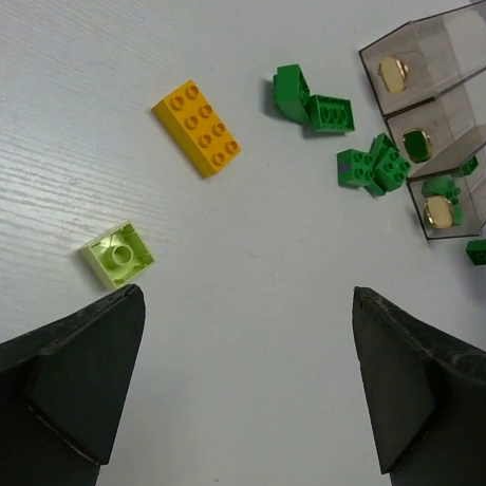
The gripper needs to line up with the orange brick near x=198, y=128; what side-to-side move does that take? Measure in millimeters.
42 mm to the left, roughly.
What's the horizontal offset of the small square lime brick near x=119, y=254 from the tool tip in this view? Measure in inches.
Roughly 3.4 in to the left for the small square lime brick near x=119, y=254.
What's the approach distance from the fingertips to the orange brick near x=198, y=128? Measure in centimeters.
Approx. 17.6 cm.
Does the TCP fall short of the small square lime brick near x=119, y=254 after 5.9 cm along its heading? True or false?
True.
